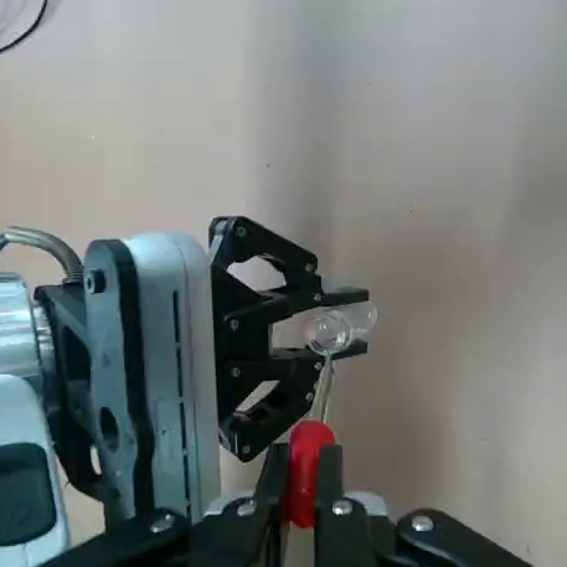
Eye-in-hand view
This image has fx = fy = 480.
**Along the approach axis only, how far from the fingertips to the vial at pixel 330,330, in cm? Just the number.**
13.5

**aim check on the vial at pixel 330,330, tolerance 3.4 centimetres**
yes

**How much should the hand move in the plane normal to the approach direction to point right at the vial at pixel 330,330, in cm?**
0.6 right, 2.1 up

